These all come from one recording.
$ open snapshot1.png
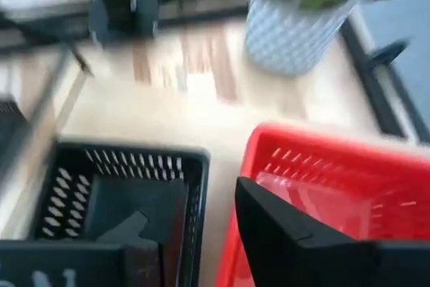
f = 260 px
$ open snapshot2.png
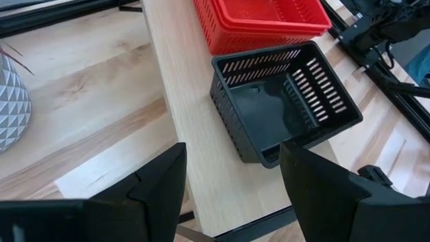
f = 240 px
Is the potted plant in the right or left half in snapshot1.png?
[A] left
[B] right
B
